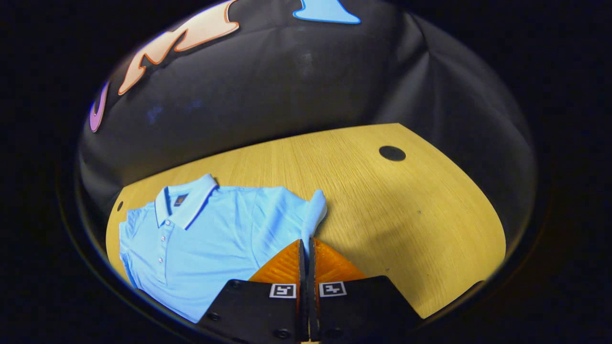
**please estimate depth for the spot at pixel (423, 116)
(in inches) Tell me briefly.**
From the viewpoint of this photo, the spot at pixel (423, 116) is 16.1 in away.

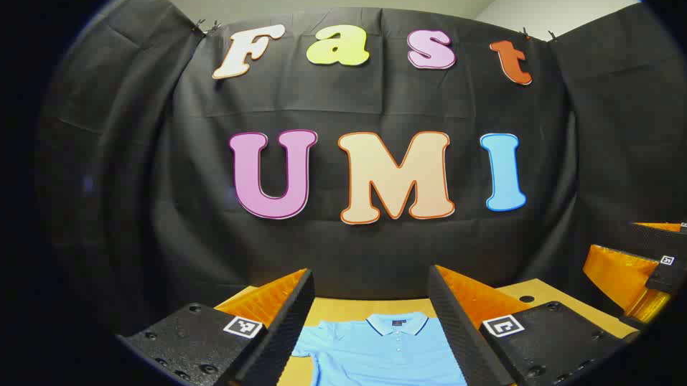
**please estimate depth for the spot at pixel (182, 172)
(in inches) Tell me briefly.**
From the viewpoint of this photo, the spot at pixel (182, 172) is 28.9 in away.

